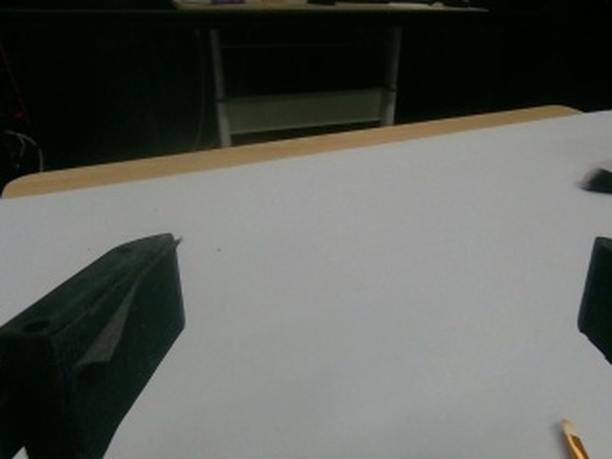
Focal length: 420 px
[INFO] point <199, 100> rearward offset from point <458, 259> (centimeters): 145.7
[INFO] point <530, 127> distance from lens (centimeters): 53.0
[INFO] larger camera distance point <385, 155> or point <39, 136>: point <39, 136>
[INFO] distance camera to point <335, 94> (centimeters): 182.1
[INFO] camera range to point <570, 366> (centimeters): 20.9
[INFO] distance between point <335, 94> and point <385, 155> (centimeters): 146.8
